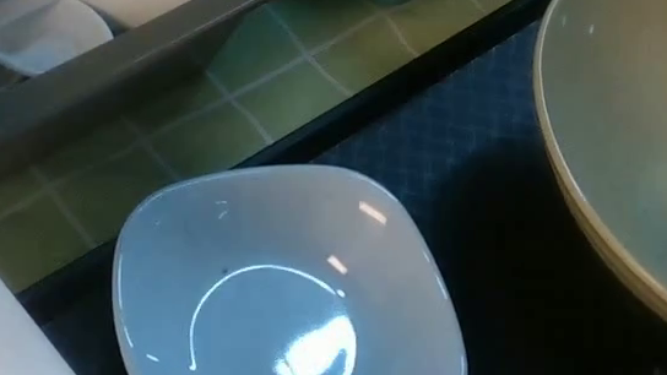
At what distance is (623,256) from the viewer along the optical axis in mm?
404

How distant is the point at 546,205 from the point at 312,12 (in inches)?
5.93

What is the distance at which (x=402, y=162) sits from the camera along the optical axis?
49.8 cm

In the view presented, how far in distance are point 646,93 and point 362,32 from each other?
0.451ft

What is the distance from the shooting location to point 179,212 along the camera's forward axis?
0.428 meters

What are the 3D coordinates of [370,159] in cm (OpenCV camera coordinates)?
(1.7, -1.2, 49.5)

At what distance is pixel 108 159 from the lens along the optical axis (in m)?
0.472

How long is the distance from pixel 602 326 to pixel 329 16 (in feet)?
0.660

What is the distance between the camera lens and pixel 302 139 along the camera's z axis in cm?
48.4

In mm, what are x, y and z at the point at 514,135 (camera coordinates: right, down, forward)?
(84, -24, 520)

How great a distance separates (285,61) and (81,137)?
0.359 ft

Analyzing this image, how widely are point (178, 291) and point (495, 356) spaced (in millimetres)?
130

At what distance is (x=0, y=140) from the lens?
36.0 centimetres

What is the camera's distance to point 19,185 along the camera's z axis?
1.485 ft

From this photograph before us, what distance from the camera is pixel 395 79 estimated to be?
0.520 m

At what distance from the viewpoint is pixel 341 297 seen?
449 mm

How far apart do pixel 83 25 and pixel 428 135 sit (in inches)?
6.53

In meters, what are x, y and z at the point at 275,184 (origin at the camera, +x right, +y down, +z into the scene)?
(-0.024, -0.001, 0.446)
